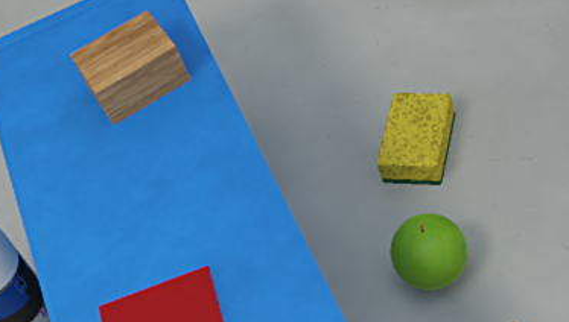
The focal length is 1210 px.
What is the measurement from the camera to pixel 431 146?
1.081 metres

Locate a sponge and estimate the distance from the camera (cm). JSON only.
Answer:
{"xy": [416, 138], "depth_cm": 109.1}

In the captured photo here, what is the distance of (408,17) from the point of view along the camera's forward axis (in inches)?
48.59

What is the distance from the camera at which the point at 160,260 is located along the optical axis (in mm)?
846

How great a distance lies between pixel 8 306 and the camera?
1011mm

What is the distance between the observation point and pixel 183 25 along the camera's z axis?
99.4cm

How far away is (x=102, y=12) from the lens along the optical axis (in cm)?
103.0
